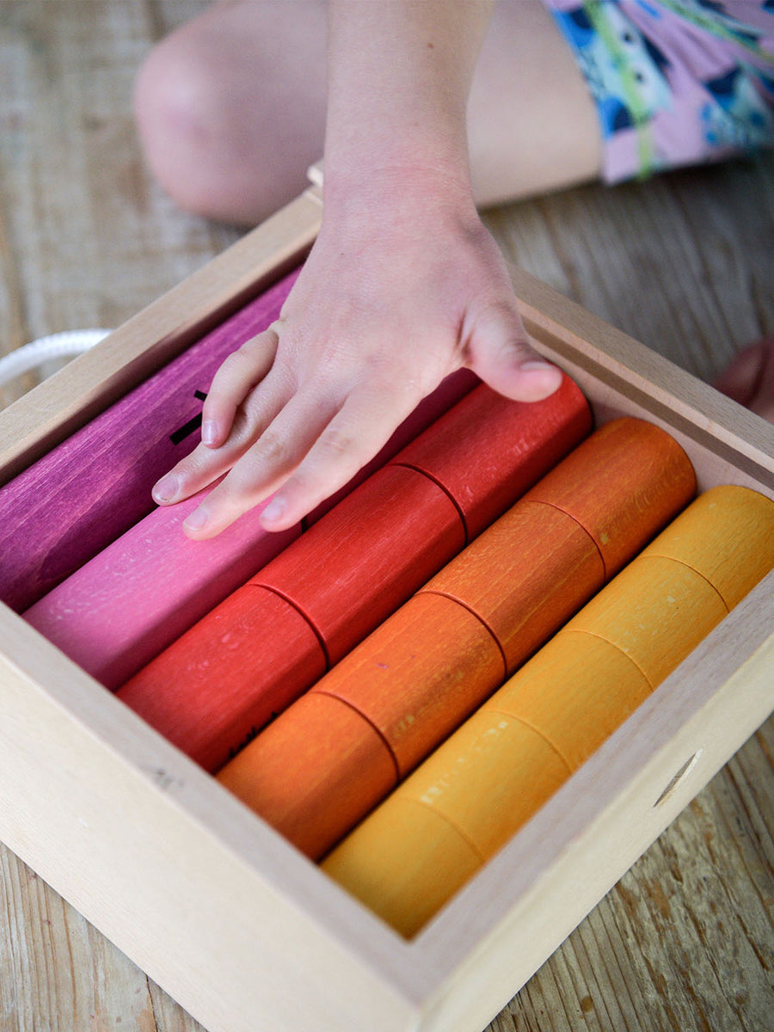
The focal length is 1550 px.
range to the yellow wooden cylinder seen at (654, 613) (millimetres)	375
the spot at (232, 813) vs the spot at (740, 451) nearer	spot at (232, 813)
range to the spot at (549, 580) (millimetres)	383
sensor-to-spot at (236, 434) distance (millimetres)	383
